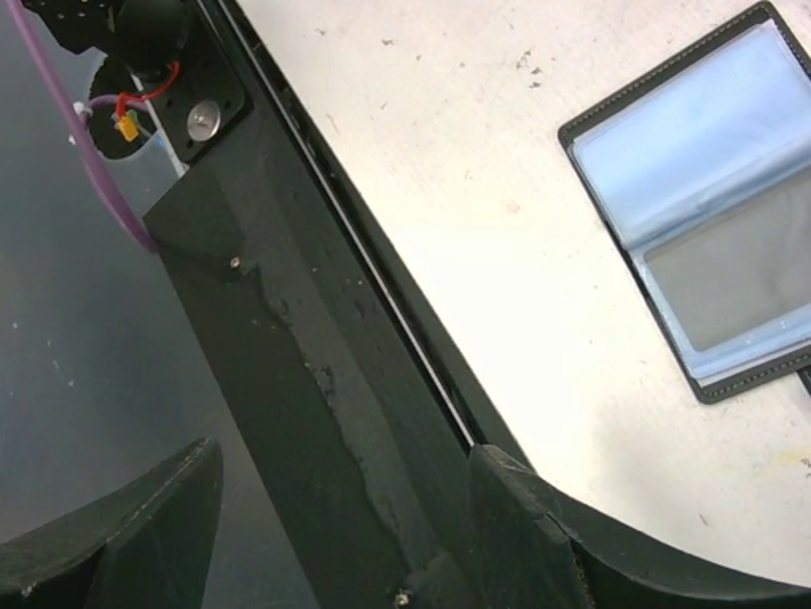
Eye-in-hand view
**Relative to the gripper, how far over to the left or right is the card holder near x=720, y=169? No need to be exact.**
Just about 175 mm right.

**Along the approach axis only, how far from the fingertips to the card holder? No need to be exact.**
Something like 180 mm.

